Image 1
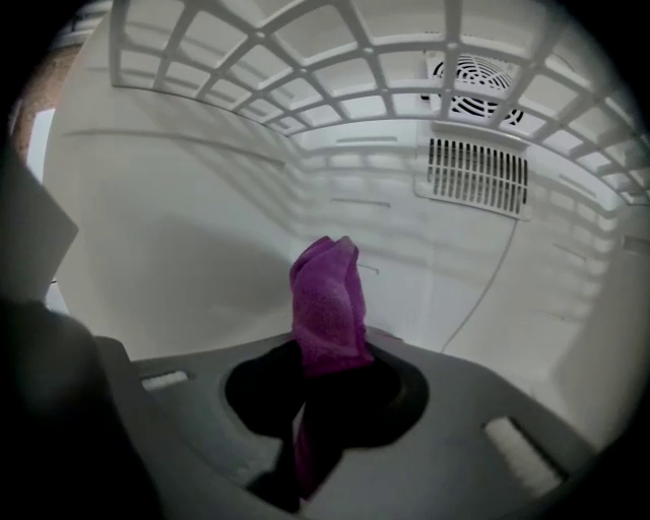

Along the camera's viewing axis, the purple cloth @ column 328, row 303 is 8 cm out.
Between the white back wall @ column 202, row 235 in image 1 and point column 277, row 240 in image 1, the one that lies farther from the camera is point column 277, row 240 in image 1.
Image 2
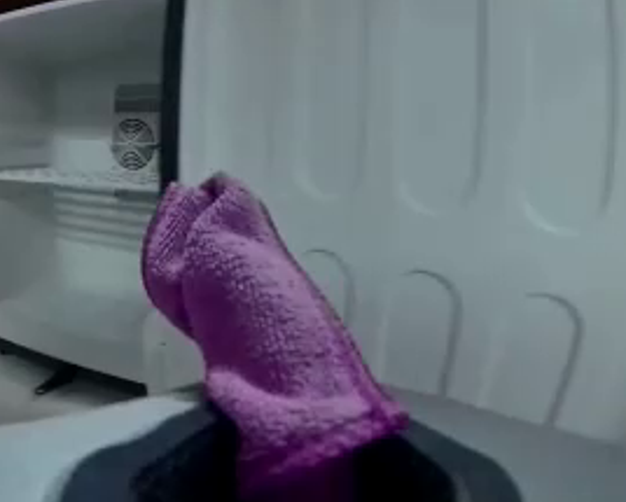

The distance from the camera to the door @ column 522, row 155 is 14 cm.
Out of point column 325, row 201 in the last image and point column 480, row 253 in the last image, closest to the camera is point column 480, row 253 in the last image.
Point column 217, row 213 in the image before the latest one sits 10 cm from the camera.
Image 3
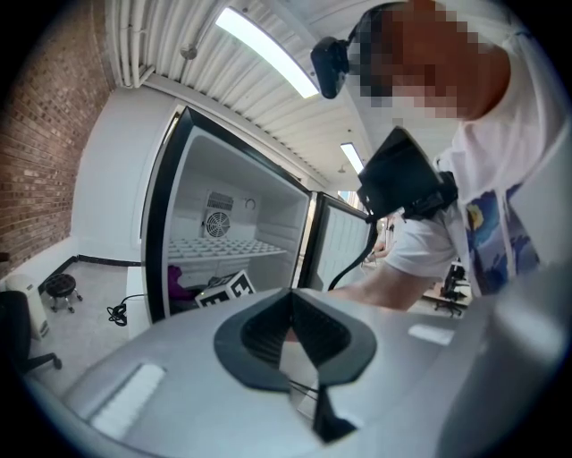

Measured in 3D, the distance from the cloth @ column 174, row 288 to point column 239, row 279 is 15 cm.
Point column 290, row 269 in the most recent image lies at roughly 41 cm from the camera.
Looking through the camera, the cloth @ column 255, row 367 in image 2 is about 9 cm away.
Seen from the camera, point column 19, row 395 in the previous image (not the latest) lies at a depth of 34 cm.
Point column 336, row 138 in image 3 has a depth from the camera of 205 cm.
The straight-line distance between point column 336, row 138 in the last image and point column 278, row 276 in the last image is 251 cm.
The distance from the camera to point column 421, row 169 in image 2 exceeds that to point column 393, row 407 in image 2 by 8 cm.
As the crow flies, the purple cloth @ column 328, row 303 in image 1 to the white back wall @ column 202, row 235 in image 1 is 10 cm.
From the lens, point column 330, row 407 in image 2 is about 8 cm away.
